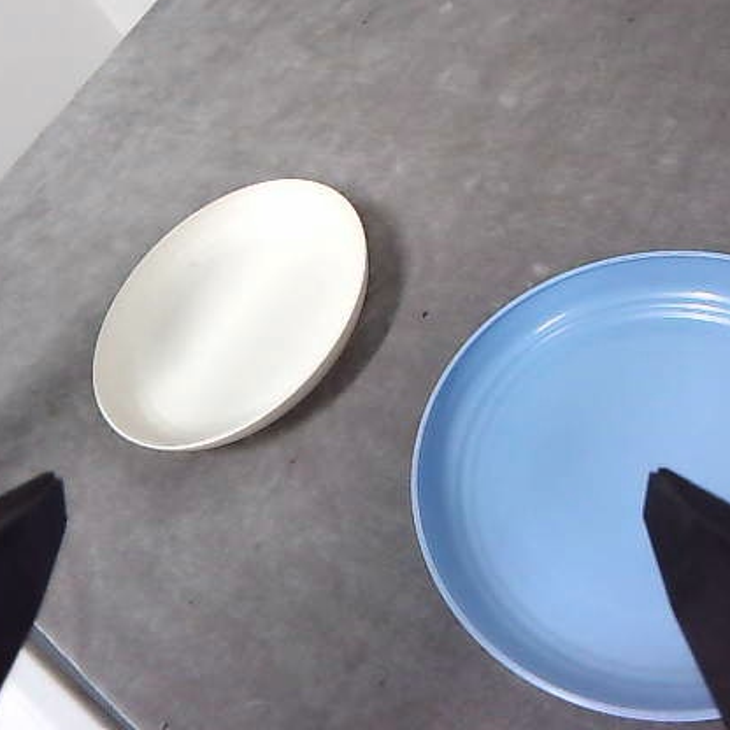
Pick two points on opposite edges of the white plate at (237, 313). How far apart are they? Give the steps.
Actual size ~ 19.6 cm
Edge pixels: (118, 432), (347, 202)
Size in the image = sqrt((347 - 118)**2 + (432 - 202)**2) = 325 px
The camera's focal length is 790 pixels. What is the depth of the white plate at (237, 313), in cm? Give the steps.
Distance = focal length * actual size / size in the image = 790 * 19.6 / 325 = 47.6 cm
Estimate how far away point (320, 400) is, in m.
0.446
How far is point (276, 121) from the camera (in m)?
0.629
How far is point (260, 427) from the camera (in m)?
0.433
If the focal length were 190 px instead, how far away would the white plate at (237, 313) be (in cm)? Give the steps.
Distance = focal length * actual size / size in the image = 190 * 19.6 / 325 = 11.5 cm
